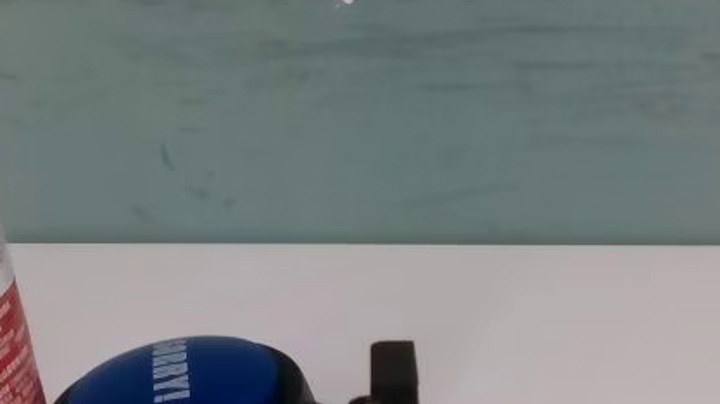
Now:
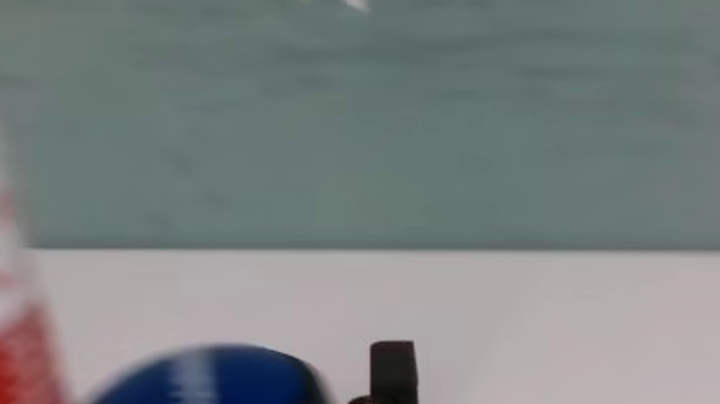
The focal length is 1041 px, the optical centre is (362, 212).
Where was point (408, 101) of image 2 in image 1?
[393, 100]
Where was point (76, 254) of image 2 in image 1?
[57, 242]
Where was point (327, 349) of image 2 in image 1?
[304, 346]
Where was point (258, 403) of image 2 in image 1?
[232, 399]
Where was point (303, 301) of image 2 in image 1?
[281, 297]
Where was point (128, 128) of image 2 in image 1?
[112, 118]
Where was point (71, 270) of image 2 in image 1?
[51, 258]
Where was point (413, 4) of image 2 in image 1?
[401, 4]
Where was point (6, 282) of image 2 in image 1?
out of view
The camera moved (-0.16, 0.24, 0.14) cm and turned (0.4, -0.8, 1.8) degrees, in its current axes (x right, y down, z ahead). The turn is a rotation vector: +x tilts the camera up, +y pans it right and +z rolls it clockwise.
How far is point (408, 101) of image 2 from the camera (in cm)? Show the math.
Match in image 1: (393, 100)
Lens distortion: small
Without the rotation = (393, 100) rotated by (-0.4, 0.8, -1.8) degrees = (404, 106)
Shift in y = 106 - 101 = 5 px, too small to triangulate
Depth: about 49.3 cm
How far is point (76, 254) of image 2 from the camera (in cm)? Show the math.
Match in image 1: (57, 242)
Lens distortion: small
Without the rotation = (57, 242) rotated by (-0.4, 0.8, -1.8) degrees = (74, 258)
Shift in y = 258 - 254 = 4 px, too small to triangulate
Depth: about 56.8 cm
